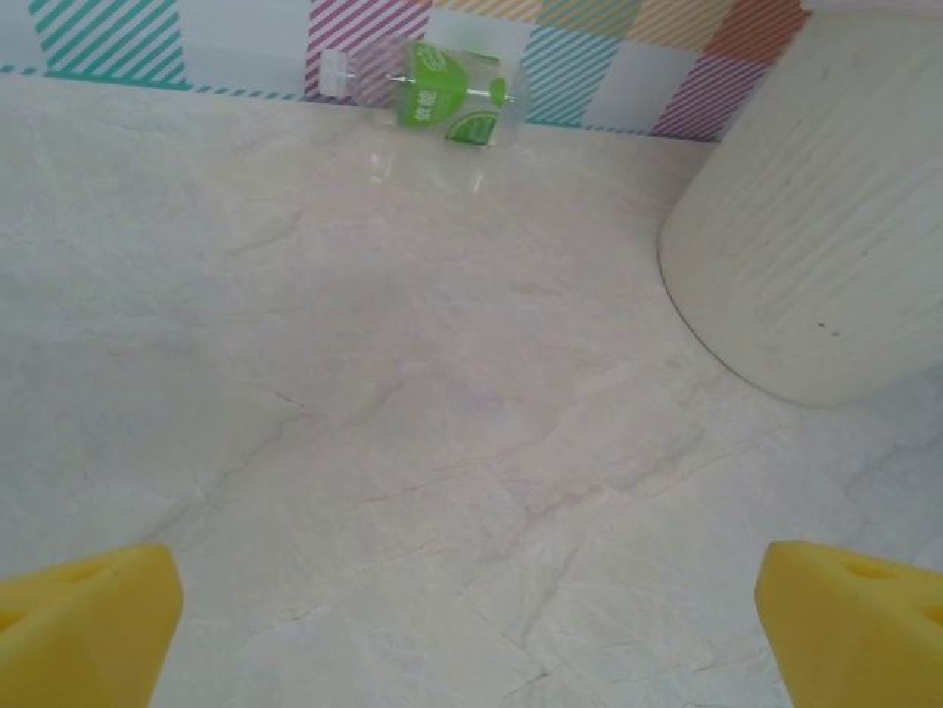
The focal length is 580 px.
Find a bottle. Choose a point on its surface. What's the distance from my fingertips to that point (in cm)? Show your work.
Where the fingertips would meet: pixel (468, 575), depth ≈ 9.3 cm
Bottle: pixel (466, 96), depth ≈ 43.4 cm
Ahead = object depth - fingertip depth = 43.4 - 9.3 = 34.1 cm
Right of the fingertips ≈ 0.2 cm
Down from the fingertips ≈ -23.0 cm
Total distance = √(ahead² + right² + down²) = √(34.1² + 0.2² + (-23.0)²) = 41.1 cm
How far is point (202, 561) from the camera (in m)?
0.271
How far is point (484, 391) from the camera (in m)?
0.366
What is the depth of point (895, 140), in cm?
28.5
